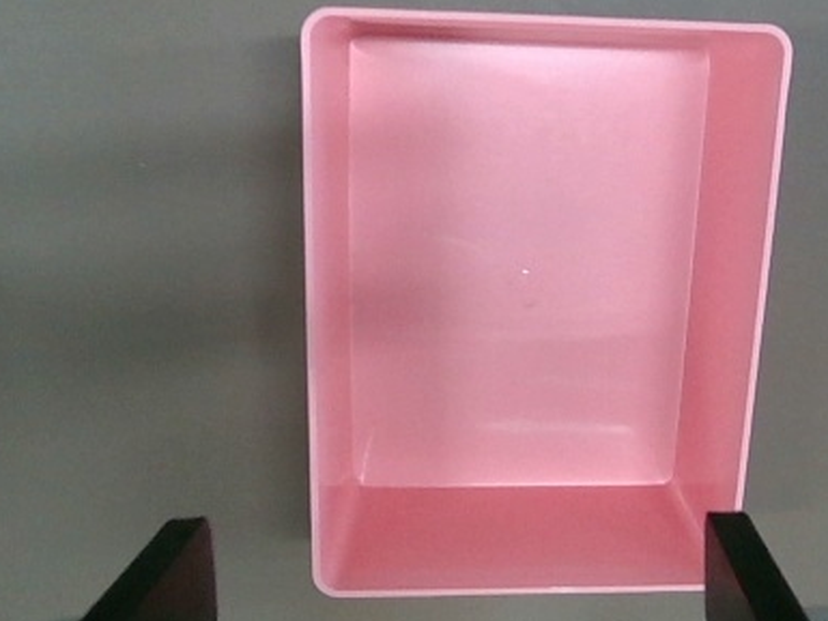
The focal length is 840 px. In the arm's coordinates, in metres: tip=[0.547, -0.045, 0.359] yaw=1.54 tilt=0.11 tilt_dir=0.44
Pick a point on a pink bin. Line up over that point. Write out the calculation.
Pink bin: pixel (540, 194)
Spot straight below the gripper: (460, 195)
Offset right in the picture: about 0.049 m
Offset up in the picture: about 0.000 m
Picture right, in the arm's axes = (cos(yaw), sin(yaw)) = (cos(1.54), sin(1.54)) = (0.031, 1.000)
Picture up, in the arm's axes = (-sin(yaw), cos(yaw)) = (-1.000, 0.031)
Move = offset right * picture right + offset up * picture up = 0.049 * (0.031, 1.000) + 0.000 * (-1.000, 0.031) = (0.002, 0.049) m
Target = tip + move = (0.547, -0.045) + (0.002, 0.049) = (0.549, 0.004) m
Length of the move = sqrt(0.002^2 + 0.049^2) = 0.049 m
Lined up already (within 0.02 m)? 0.049 >= 0.02, so no
